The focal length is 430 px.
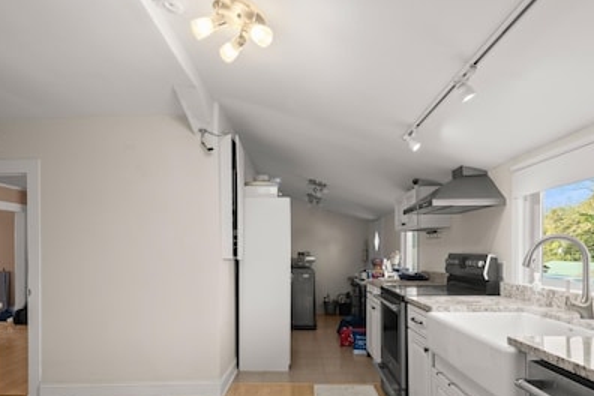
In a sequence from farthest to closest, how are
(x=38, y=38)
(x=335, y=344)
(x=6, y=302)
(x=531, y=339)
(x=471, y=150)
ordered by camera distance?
(x=6, y=302)
(x=335, y=344)
(x=471, y=150)
(x=38, y=38)
(x=531, y=339)

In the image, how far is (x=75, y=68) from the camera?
2808 mm

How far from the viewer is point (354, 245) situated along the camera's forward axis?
8.96 meters

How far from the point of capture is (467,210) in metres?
3.65

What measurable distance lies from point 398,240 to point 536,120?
450cm

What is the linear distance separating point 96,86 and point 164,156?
768 millimetres

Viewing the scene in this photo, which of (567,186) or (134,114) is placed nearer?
(567,186)

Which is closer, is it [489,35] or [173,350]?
[489,35]

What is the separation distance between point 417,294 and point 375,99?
4.54 feet

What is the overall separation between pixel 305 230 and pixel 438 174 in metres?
5.11

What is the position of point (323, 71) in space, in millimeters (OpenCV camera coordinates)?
(151, -748, 2626)

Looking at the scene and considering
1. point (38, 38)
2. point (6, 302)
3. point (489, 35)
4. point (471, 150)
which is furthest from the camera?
point (6, 302)

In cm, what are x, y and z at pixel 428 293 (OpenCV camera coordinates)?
(99, 73, 320)

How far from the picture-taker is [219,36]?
2593 mm

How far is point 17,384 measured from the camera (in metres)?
3.68

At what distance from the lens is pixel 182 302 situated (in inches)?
138

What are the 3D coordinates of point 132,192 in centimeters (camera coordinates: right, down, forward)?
(-140, -4, 358)

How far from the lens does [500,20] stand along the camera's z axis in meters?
1.76

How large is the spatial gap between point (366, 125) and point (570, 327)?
6.53ft

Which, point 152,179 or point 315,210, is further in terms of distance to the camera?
point 315,210

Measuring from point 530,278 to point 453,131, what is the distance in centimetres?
110

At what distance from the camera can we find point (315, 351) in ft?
16.7

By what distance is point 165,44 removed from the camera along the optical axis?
8.26 feet
